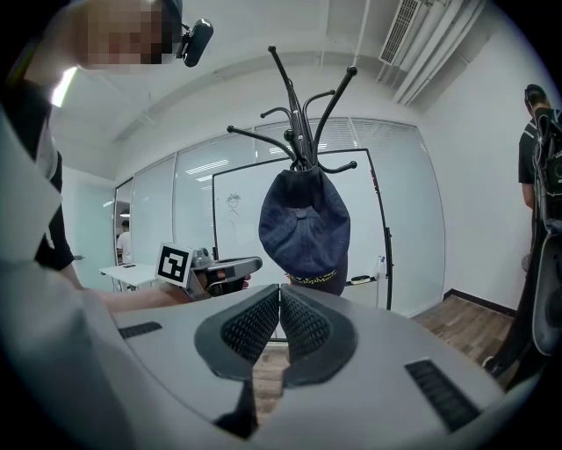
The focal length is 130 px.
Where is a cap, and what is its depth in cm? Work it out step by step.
Pixel: (305, 222)
Endpoints: (259, 225), (350, 232)
Size in the image = √((350 − 259)² + (232 − 225)²) = 91 px
Real size ≈ 13.8 cm
Distance = focal length × real size ÷ size in the image = 130 × 13.8 ÷ 91 = 19.7 cm
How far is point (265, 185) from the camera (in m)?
0.877
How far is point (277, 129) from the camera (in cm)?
126.8
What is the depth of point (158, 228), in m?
1.325
